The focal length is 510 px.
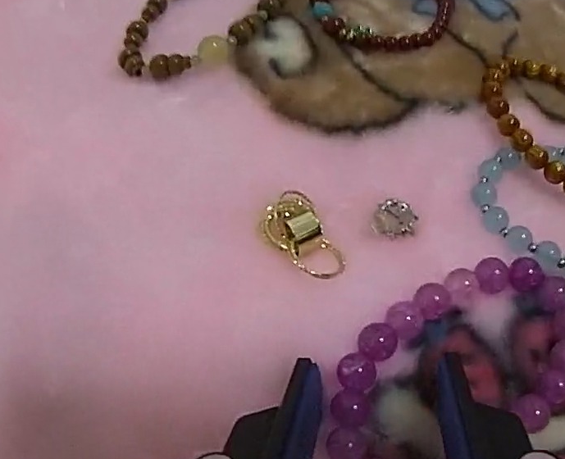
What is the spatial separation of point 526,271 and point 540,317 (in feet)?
0.045

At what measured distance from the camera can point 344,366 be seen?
120 mm

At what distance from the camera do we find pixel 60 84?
17.7 centimetres

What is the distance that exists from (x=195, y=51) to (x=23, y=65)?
7.8cm

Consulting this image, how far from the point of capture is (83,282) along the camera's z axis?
0.134 meters

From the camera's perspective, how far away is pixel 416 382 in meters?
0.117

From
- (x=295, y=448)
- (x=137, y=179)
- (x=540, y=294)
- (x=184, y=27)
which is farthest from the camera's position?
(x=184, y=27)

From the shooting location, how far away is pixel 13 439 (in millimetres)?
112

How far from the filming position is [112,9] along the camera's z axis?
0.202 m

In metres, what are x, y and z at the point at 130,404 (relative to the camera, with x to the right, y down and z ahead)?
(-0.039, 0.042, 0.117)

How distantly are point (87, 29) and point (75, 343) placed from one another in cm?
13.8

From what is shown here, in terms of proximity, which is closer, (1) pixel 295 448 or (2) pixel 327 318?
(1) pixel 295 448

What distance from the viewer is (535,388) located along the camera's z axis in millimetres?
113

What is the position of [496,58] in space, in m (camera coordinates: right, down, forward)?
(0.080, -0.068, 0.175)

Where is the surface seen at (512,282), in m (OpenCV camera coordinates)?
(0.063, 0.014, 0.128)

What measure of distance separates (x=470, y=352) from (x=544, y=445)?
0.104ft

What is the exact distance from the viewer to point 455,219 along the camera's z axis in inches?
5.53

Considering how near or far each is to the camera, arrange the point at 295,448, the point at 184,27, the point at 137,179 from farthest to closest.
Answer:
1. the point at 184,27
2. the point at 137,179
3. the point at 295,448

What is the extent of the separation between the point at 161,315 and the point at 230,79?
8.6 cm

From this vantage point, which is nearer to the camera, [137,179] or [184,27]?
[137,179]

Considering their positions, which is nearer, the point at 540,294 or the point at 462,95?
the point at 540,294

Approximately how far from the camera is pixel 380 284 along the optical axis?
5.17 inches

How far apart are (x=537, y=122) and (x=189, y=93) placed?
12.3 cm
